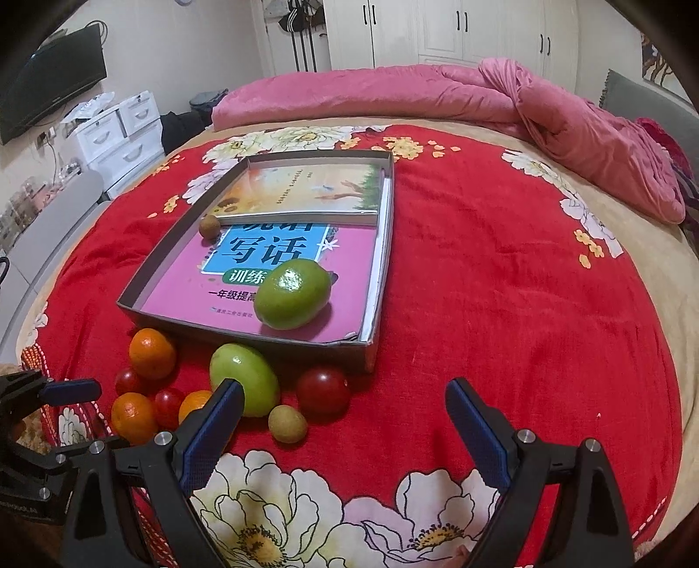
Input: Please report the distance between the lens and the tomato at 323,390.
(A) 145mm (B) 248mm (C) 85mm (D) 50mm
Output: A
Input: Could you estimate how far the pale fruit at 286,423 is from the camera?
(A) 66mm (B) 138mm (C) 605mm (D) 289mm
Output: B
Input: Please determine how far apart the rumpled pink quilt at 437,92 and the tomato at 323,390 are.
(A) 353mm (B) 1523mm (C) 733mm (D) 3164mm
Output: C
Input: Would you say the spot at 179,289 is behind the rumpled pink quilt at 437,92, depth-wise, from the camera's view?
(A) Yes (B) No
Output: B
Input: Which has the lower depth value, the spot at 289,482 or the spot at 126,242?
(A) the spot at 289,482 (B) the spot at 126,242
Output: A
